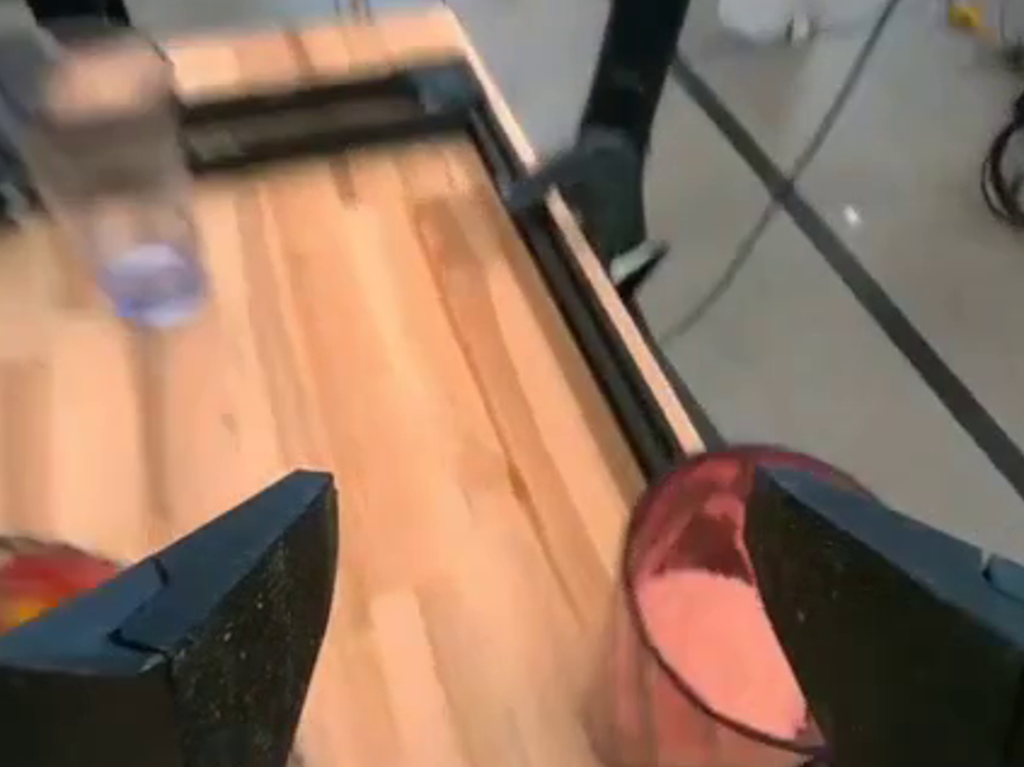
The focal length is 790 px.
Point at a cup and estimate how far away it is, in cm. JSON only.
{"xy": [105, 143], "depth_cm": 37.8}
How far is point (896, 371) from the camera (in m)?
1.482
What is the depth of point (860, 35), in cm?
227.7
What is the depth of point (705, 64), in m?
2.142
